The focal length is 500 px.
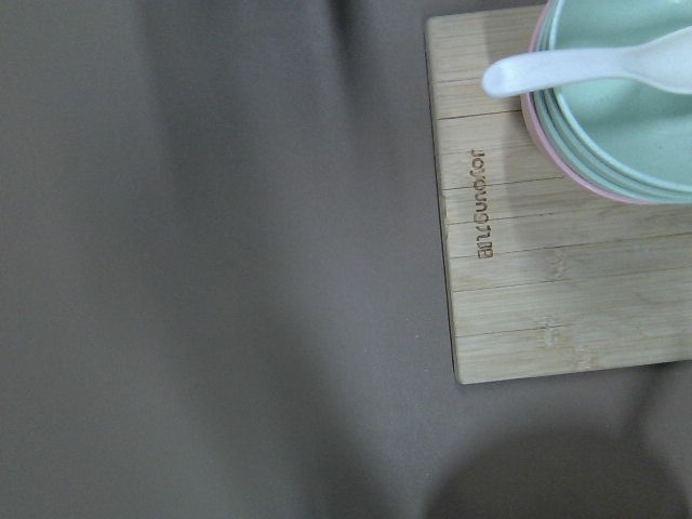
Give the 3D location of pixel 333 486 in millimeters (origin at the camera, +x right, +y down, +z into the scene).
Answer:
(-10, 164, 360)

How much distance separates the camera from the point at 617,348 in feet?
1.094

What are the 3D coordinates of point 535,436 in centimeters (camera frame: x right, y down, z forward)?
(13.4, 12.7, 35.6)

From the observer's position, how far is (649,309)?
0.331 metres

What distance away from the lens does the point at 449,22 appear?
315mm

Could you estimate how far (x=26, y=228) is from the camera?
1.120 feet

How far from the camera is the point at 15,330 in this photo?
13.71 inches

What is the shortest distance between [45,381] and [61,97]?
0.196m

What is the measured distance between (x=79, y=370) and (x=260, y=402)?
0.129 meters

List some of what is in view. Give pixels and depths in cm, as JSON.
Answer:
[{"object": "wooden board", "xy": [541, 270], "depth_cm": 32.8}]

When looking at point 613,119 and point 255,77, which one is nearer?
point 613,119

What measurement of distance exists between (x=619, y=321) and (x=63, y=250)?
37.8 cm

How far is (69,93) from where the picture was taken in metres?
0.333

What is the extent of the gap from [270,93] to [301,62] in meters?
0.029

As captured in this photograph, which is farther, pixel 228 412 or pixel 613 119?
pixel 228 412

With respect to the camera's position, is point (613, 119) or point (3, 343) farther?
point (3, 343)

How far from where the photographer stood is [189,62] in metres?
0.331

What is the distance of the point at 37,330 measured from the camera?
34.8 cm
